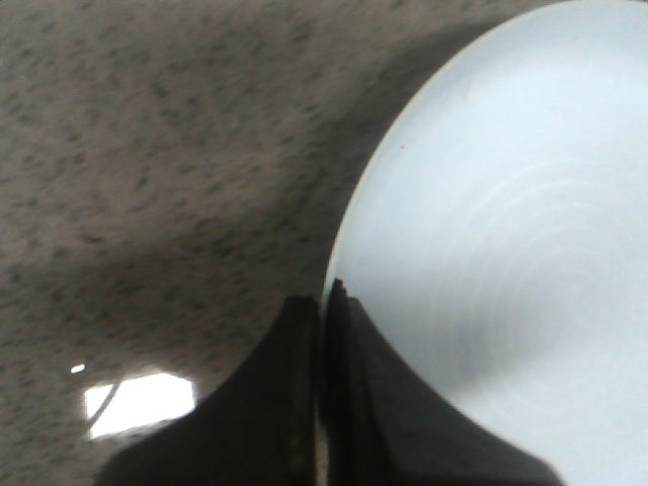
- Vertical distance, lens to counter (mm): 163
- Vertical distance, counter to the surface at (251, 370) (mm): 80
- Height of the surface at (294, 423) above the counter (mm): 97
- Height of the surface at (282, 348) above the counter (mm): 72
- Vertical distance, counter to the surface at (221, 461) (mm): 105
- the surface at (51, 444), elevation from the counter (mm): 0
